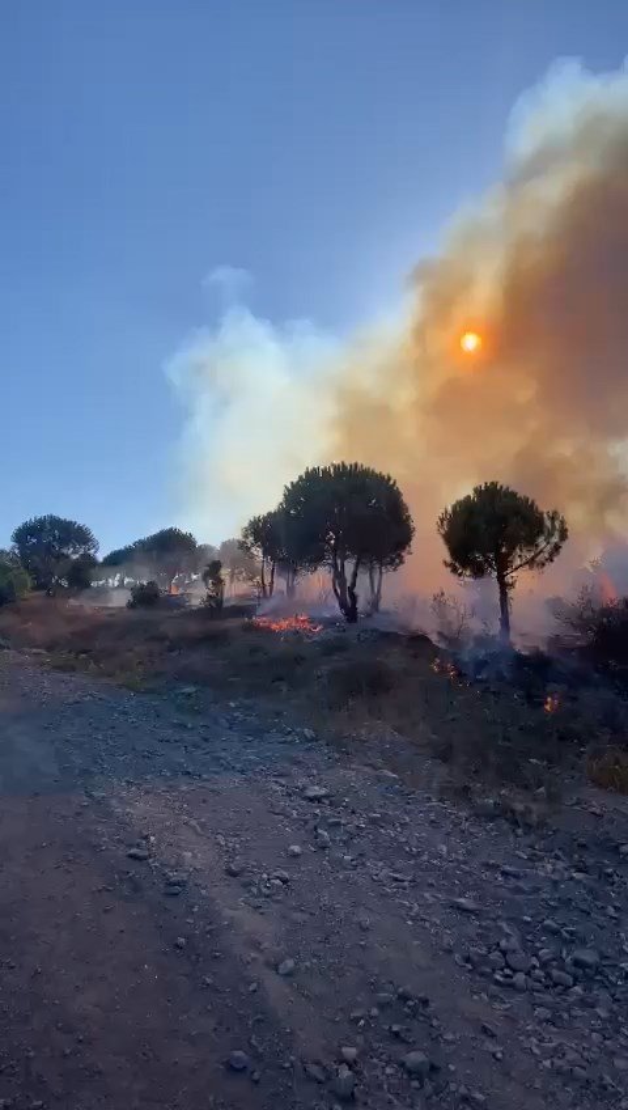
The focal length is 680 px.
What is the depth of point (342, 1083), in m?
4.062
